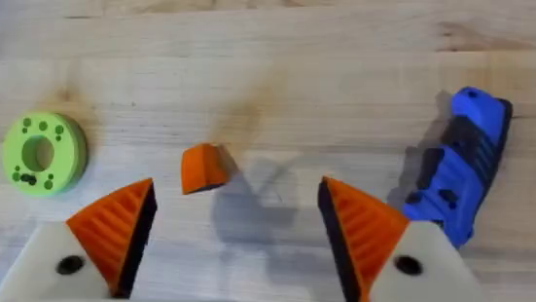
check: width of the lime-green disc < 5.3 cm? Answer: no
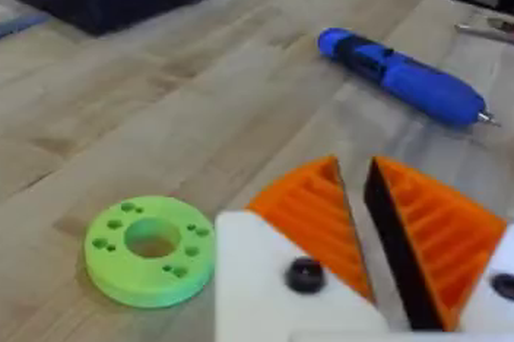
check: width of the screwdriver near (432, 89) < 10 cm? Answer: yes
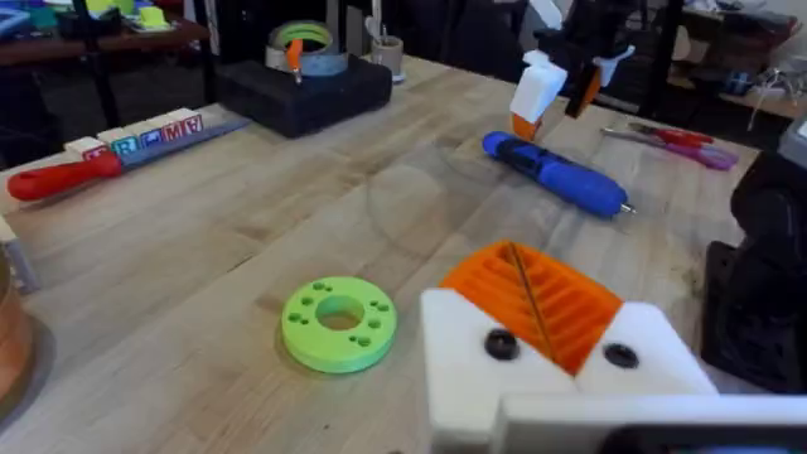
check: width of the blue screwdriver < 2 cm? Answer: no
